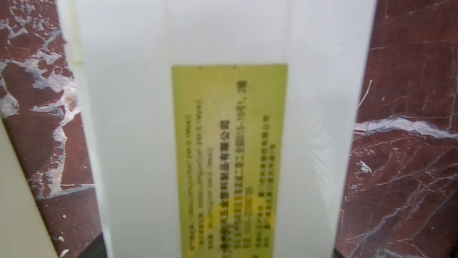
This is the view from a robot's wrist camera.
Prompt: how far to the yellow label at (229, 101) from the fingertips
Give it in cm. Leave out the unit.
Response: 6.7

